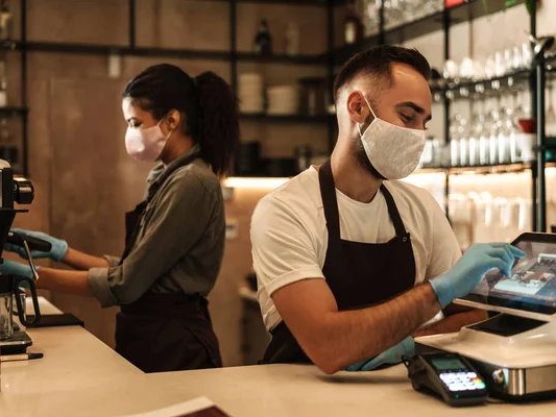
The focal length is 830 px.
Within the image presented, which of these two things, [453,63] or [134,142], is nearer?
[134,142]

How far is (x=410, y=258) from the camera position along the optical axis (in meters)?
2.08

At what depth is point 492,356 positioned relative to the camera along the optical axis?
1574 mm

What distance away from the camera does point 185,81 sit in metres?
2.90

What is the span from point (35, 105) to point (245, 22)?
1634 mm

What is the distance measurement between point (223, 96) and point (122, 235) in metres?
2.05

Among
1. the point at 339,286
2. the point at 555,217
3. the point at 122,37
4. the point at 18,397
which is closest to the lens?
the point at 18,397

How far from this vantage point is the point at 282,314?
1836 millimetres

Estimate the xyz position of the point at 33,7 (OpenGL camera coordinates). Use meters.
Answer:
(-1.63, 1.34, -5.49)

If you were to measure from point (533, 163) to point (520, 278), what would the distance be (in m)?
2.21

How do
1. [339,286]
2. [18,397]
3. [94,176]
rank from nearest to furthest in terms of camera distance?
[18,397] < [339,286] < [94,176]

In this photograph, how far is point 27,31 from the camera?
18.0ft

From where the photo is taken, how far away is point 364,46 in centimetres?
572

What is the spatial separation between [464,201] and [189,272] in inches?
91.8

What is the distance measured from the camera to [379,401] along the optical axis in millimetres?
1567

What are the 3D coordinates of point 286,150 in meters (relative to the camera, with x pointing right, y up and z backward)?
(0.06, 0.43, -6.15)

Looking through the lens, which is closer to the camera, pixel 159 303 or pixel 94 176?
pixel 159 303

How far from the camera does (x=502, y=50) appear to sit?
14.4 feet

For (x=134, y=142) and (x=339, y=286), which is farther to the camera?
(x=134, y=142)

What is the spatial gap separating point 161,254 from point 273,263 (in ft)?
2.63

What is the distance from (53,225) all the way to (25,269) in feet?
6.97

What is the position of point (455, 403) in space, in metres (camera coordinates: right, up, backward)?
(0.32, -0.36, -1.51)

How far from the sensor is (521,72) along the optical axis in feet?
12.8
